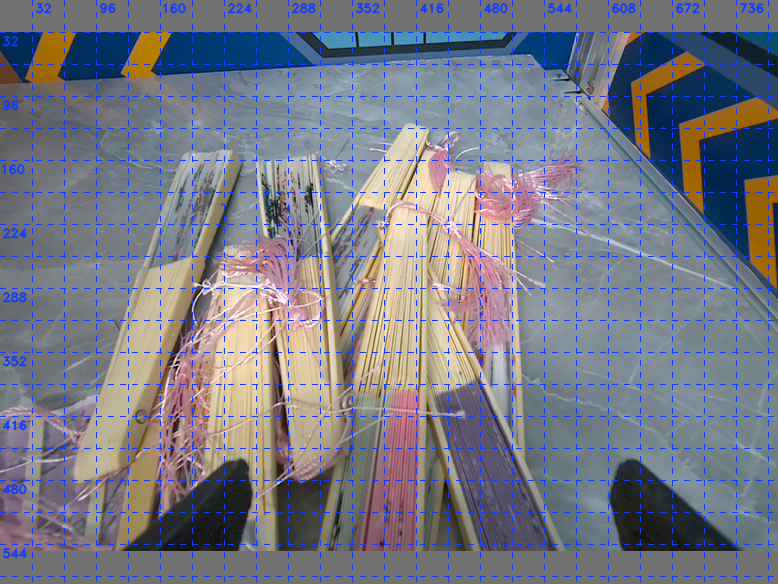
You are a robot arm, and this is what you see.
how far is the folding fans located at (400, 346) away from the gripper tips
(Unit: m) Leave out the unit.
0.071
